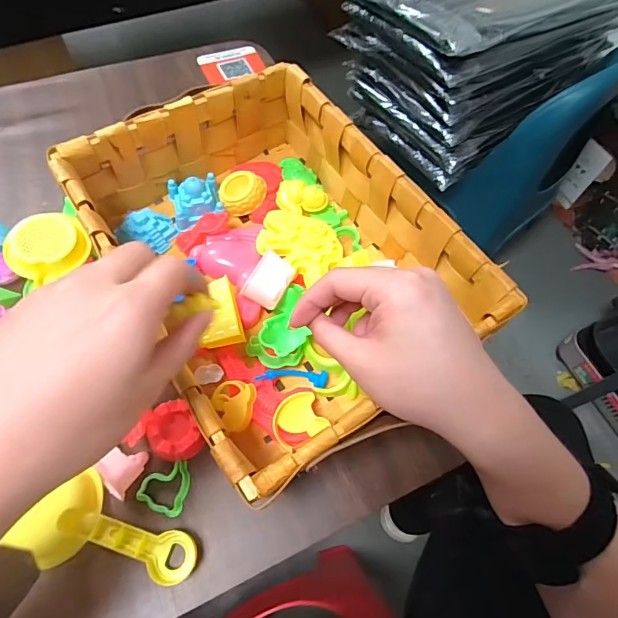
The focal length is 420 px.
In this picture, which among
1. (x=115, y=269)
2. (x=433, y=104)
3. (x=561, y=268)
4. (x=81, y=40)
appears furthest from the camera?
(x=81, y=40)

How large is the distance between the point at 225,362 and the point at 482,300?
0.21 meters

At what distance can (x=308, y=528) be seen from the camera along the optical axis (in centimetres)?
30.9

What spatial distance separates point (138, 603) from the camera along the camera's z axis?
0.921 feet

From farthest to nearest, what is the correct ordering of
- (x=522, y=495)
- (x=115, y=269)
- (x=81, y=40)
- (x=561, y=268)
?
(x=81, y=40), (x=561, y=268), (x=522, y=495), (x=115, y=269)

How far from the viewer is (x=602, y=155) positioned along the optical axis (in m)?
1.08

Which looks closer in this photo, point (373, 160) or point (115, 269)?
point (115, 269)

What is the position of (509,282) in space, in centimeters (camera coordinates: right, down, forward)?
(14.6, -1.9, 30.3)

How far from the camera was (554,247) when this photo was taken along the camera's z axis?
1279 millimetres

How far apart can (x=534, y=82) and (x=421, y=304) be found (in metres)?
0.85

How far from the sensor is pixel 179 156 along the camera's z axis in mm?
410

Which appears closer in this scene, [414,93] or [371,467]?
[371,467]

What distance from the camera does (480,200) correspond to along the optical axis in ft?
2.99

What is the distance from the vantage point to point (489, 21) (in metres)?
0.69

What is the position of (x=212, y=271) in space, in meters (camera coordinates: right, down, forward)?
(-0.092, -0.036, 0.397)

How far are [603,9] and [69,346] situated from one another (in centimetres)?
103.4

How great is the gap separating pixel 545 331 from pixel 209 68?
1.25 m

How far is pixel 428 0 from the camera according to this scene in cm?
73.2

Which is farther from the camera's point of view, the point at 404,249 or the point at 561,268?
the point at 561,268

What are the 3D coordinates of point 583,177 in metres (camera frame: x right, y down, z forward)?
(0.751, -0.360, 1.139)

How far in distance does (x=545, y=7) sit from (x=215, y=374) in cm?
82.2

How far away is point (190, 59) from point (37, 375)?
0.54 meters

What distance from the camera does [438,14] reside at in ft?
2.34
